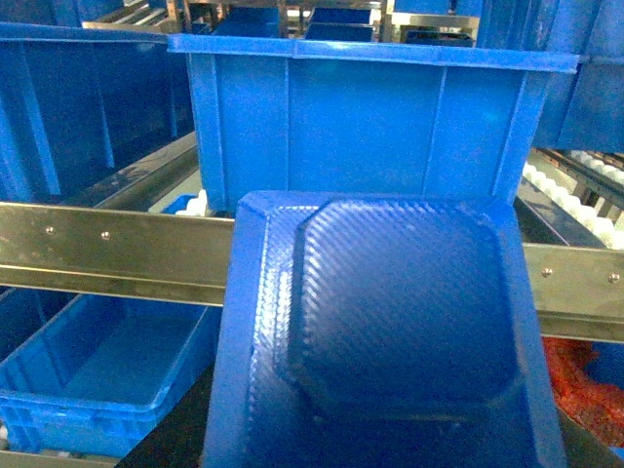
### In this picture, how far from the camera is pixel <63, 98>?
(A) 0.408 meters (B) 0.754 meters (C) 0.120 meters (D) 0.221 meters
(A) 0.408 meters

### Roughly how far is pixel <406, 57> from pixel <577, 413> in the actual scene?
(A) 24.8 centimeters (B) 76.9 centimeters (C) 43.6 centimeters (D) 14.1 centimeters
(B) 76.9 centimeters

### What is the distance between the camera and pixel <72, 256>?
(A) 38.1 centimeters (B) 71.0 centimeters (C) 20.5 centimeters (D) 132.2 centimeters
(A) 38.1 centimeters

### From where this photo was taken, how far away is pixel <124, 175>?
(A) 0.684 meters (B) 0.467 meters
(B) 0.467 meters

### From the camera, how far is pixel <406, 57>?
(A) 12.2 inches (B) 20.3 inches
(A) 12.2 inches

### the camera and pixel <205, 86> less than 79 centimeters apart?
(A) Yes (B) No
(A) Yes

